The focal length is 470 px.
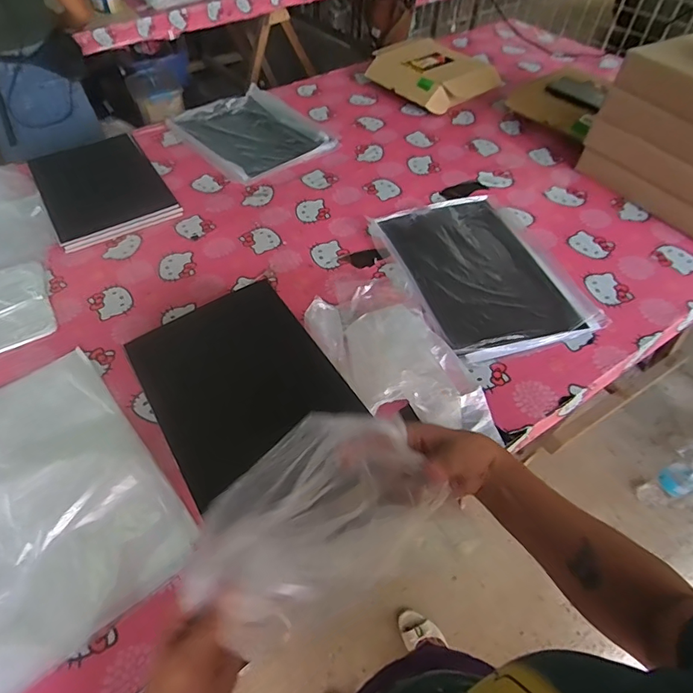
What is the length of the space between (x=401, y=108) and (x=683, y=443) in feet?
5.163

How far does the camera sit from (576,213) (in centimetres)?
106.3

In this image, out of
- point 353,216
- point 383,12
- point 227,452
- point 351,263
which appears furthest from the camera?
point 383,12

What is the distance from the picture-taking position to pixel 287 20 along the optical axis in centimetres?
232.9

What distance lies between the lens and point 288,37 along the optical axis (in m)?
2.397

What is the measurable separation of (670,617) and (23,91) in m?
2.030

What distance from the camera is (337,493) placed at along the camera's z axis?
1.260 ft

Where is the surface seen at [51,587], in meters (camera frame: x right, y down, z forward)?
(-0.358, 0.291, 0.544)

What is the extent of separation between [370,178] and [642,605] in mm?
959

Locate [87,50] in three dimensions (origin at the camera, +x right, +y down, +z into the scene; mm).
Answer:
(-1057, -1205, 1816)

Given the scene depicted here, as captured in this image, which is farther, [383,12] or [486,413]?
[383,12]

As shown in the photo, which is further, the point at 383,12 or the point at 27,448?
the point at 383,12

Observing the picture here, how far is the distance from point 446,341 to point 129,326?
1.823 ft

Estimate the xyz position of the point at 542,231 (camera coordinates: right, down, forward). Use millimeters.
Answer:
(407, -243, 1008)

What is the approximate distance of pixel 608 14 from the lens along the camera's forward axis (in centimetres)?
163.1

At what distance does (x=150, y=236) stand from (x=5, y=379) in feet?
1.310

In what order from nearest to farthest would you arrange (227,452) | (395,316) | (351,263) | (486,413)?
(227,452) → (486,413) → (395,316) → (351,263)

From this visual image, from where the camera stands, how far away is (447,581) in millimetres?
1444

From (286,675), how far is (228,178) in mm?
1290

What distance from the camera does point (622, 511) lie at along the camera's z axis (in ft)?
5.498

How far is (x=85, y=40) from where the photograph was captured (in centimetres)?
182.9

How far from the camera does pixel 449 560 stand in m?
1.448

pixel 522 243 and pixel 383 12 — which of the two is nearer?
pixel 522 243
